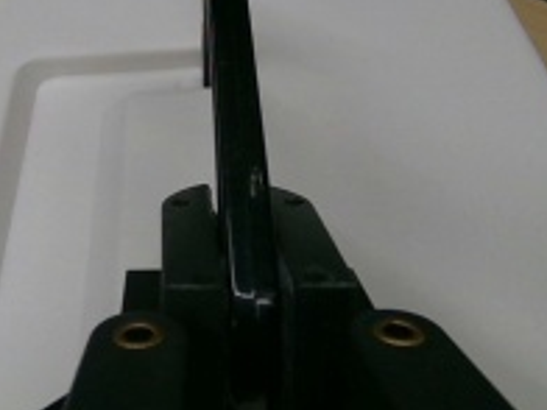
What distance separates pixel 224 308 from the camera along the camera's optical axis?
7.8cm

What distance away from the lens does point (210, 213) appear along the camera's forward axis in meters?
0.100

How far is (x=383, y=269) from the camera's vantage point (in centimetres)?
15.4

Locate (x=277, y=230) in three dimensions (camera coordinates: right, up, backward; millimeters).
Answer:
(0, -4, -92)

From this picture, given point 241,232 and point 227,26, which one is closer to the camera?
point 241,232

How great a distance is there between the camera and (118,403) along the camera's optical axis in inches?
2.30

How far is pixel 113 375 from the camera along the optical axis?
62mm

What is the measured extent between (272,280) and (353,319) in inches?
0.50

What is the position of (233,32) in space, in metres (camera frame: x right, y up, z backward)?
(-0.008, 0.035, -0.123)

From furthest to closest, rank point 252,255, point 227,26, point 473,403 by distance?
1. point 227,26
2. point 252,255
3. point 473,403

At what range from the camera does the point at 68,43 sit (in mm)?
196

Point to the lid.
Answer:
(414, 121)

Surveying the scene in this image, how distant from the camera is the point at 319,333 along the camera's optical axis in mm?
78

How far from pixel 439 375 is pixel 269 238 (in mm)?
31

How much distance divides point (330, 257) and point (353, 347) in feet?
0.049

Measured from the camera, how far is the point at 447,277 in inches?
5.95
